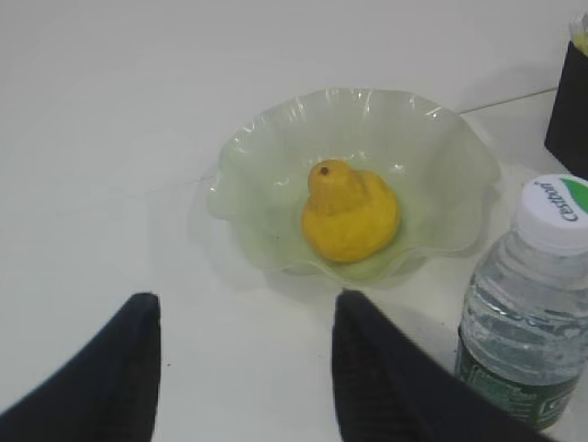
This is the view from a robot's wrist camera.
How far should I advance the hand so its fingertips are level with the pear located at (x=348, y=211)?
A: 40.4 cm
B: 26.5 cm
B: 26.5 cm

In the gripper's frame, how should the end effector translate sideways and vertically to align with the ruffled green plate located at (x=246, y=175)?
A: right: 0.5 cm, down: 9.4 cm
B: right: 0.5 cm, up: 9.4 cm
A: right: 0.5 cm, down: 9.4 cm

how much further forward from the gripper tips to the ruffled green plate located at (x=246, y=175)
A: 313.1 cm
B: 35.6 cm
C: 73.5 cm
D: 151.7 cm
B: 35.6 cm

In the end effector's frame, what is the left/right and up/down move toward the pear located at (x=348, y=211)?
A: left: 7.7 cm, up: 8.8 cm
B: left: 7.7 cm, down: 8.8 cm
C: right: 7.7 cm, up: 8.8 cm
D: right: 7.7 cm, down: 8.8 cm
D: right: 7.7 cm, down: 8.8 cm

